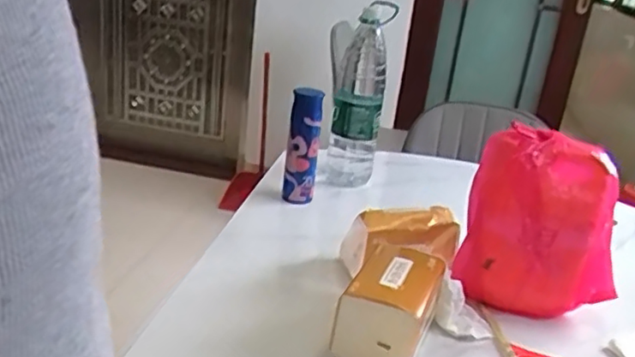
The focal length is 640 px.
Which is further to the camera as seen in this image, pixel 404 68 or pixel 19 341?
pixel 404 68

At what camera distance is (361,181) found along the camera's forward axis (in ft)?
4.02

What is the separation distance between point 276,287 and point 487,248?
0.966 ft

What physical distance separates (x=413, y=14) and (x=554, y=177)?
5.525 feet

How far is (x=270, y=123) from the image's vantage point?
275.2 centimetres

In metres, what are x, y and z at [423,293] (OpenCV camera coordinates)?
(0.114, 0.123, 0.683)

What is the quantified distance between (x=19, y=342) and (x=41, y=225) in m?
0.03

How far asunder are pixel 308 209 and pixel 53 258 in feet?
3.44

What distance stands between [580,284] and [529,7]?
58.35 inches

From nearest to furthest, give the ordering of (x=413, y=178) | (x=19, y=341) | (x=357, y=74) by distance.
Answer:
1. (x=19, y=341)
2. (x=357, y=74)
3. (x=413, y=178)

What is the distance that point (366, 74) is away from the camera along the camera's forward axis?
42.65 inches

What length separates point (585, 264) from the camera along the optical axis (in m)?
0.82

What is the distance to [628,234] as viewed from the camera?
114.2cm

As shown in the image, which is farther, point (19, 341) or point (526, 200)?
point (526, 200)

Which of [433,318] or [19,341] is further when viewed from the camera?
[433,318]

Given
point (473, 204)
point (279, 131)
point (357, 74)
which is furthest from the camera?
point (279, 131)

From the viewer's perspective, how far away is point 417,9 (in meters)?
2.33

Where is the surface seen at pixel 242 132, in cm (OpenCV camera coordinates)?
(-34.7, -21.3, 294.2)

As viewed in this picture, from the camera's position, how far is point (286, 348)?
719 mm

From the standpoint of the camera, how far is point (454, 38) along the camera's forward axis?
233.2 centimetres

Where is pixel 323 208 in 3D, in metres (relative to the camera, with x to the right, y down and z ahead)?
(0.011, 0.057, 1.207)

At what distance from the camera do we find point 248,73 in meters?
2.81

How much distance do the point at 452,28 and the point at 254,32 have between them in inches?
33.67
